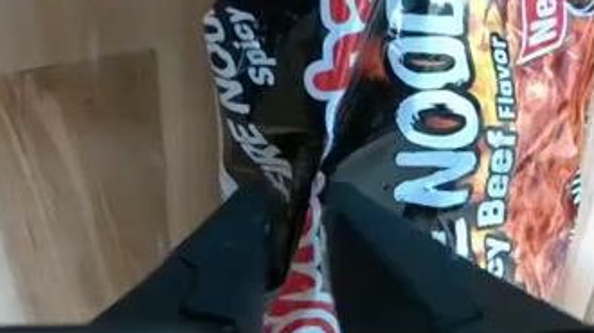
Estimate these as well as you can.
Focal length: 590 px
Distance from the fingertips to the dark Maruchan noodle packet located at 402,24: 3.9 cm.
